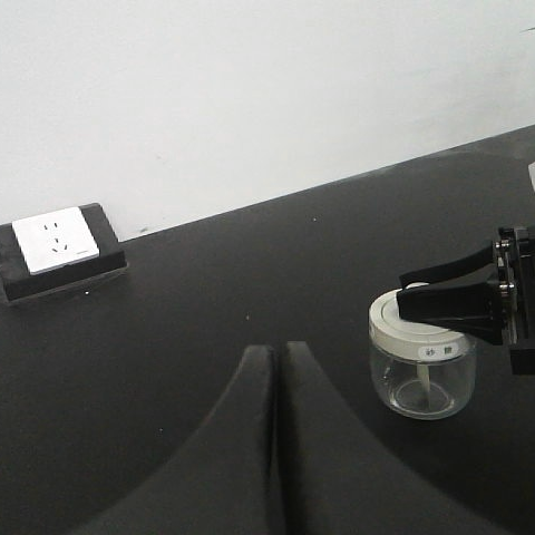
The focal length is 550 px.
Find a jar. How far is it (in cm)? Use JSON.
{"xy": [422, 365], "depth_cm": 39.2}
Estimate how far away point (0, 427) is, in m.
0.46
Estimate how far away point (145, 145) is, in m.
0.78
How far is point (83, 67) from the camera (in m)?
0.70
